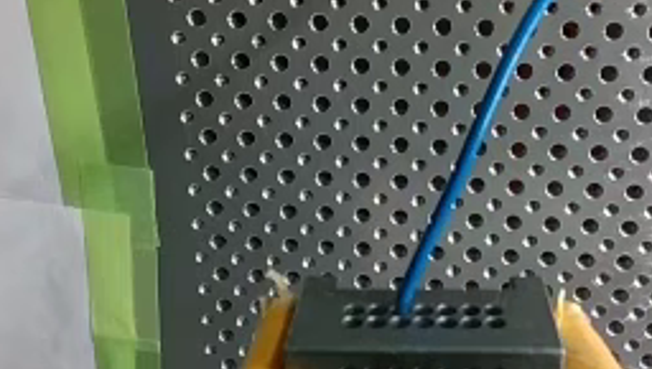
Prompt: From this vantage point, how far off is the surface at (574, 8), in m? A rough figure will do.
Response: 0.35

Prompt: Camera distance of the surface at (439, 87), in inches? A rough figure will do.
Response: 15

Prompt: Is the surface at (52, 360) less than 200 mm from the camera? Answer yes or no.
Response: no

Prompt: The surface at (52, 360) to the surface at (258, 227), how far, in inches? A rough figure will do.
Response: 7

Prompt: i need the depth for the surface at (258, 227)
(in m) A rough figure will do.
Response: 0.42

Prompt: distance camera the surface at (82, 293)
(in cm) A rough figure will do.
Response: 46

